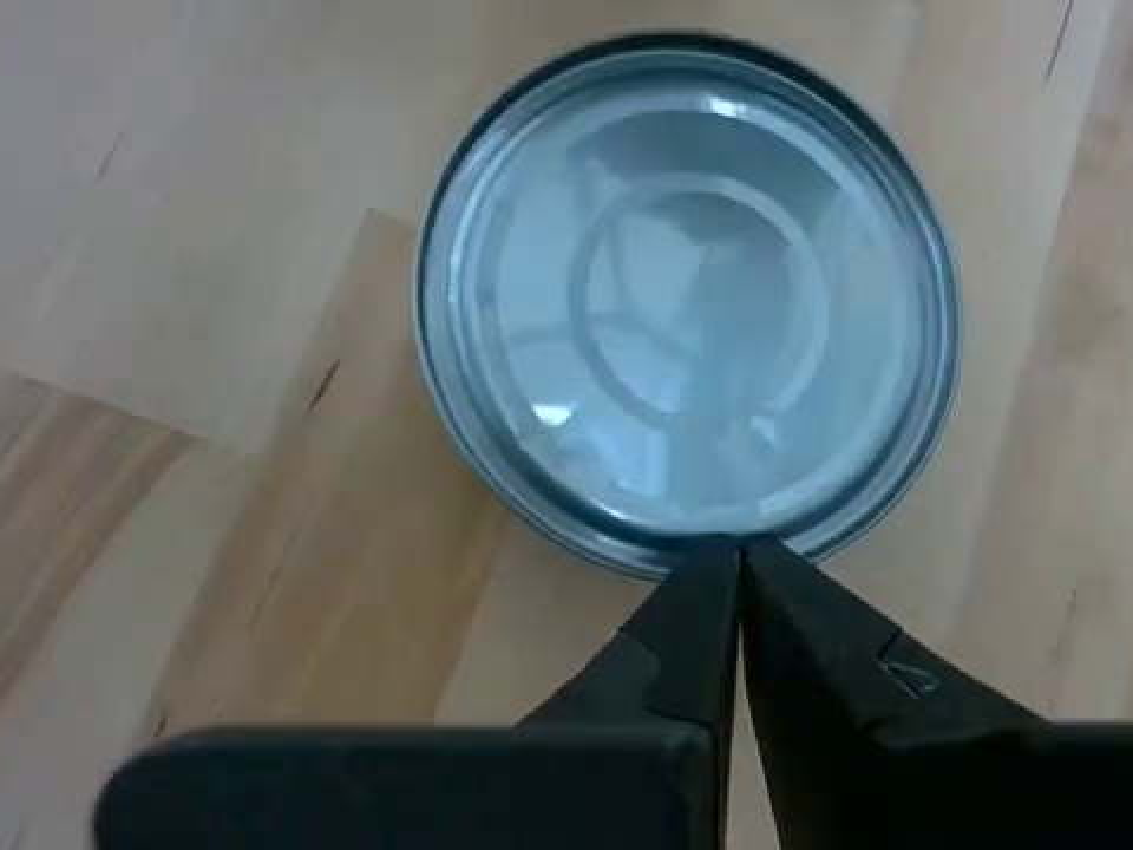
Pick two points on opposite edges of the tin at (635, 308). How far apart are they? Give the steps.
Actual size ≈ 8.1 cm
Edge pixels: (419, 334), (949, 272)
Size in pixels = √((949 − 419)² + (334 − 272)²) = 534 px
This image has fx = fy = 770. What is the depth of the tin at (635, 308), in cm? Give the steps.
Distance = focal length × actual size ÷ size in pixels = 770 × 8.1 ÷ 534 = 11.7 cm
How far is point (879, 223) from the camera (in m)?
0.120
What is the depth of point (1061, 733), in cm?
3.5
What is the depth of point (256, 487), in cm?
12.7
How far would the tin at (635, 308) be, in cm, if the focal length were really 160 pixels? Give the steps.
Distance = focal length × actual size ÷ size in pixels = 160 × 8.1 ÷ 534 = 2.4 cm
